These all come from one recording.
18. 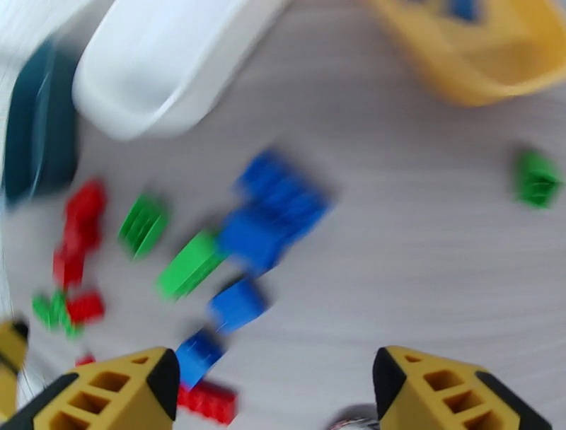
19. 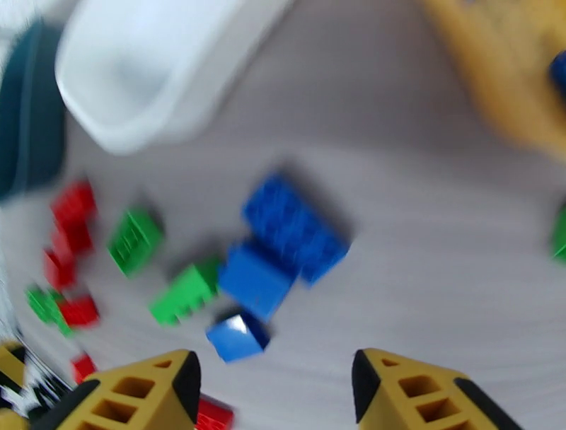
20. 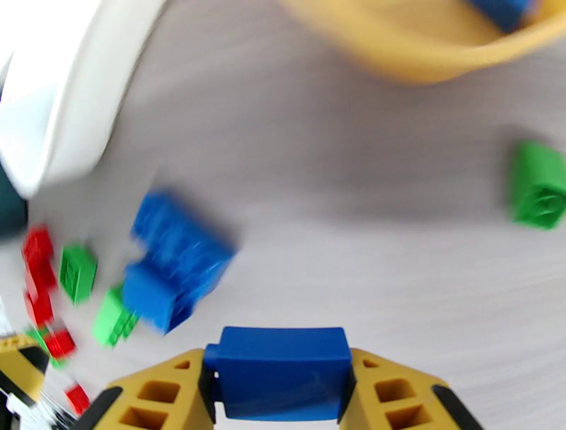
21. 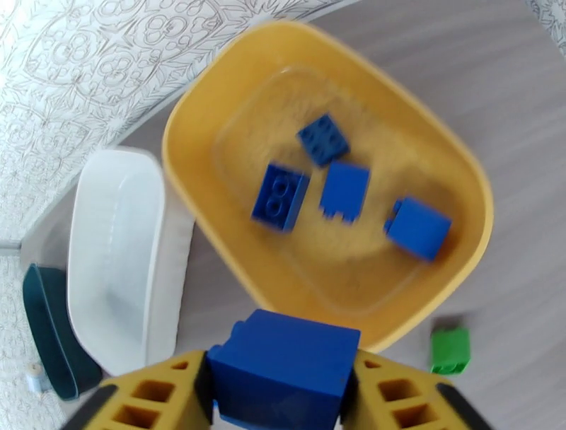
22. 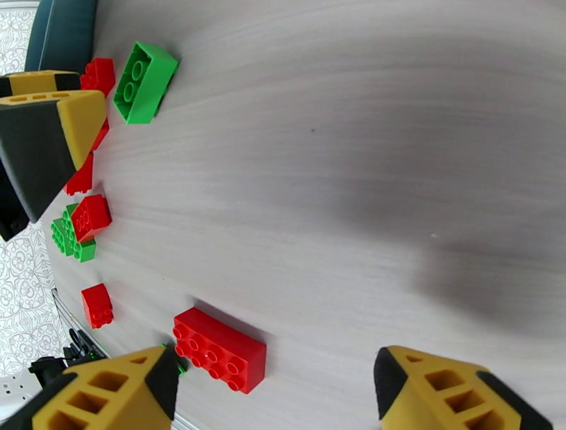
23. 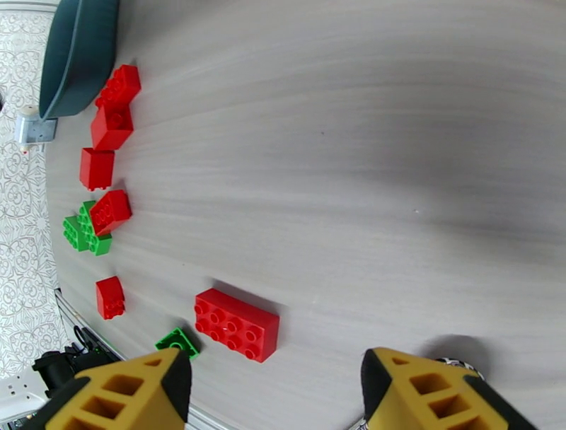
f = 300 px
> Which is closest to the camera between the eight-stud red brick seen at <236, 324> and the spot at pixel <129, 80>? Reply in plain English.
I'd say the eight-stud red brick seen at <236, 324>.
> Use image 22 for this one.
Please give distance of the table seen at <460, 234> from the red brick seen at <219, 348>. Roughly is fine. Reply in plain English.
Estimated: 140mm.
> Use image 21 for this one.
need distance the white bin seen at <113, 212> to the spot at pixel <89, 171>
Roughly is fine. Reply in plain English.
I'd say 69mm.
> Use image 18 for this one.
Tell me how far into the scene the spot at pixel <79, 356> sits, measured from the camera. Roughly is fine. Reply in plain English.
Around 326mm.
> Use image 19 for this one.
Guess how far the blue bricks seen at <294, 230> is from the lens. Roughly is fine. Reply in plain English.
It's about 170mm away.
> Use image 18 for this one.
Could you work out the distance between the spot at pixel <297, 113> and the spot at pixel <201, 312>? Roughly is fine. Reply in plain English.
About 188mm apart.
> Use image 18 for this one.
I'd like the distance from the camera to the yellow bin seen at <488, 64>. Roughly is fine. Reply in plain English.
169mm or so.
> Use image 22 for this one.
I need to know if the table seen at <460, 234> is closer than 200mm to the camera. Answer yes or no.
Yes.
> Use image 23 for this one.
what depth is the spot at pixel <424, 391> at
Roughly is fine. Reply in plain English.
Maybe 70mm.
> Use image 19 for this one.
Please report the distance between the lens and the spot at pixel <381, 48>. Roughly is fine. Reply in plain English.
Roughly 158mm from the viewpoint.
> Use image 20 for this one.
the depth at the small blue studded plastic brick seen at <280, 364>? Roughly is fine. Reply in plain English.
The camera is 71mm from the small blue studded plastic brick seen at <280, 364>.
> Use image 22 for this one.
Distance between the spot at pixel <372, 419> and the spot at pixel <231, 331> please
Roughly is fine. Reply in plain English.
102mm
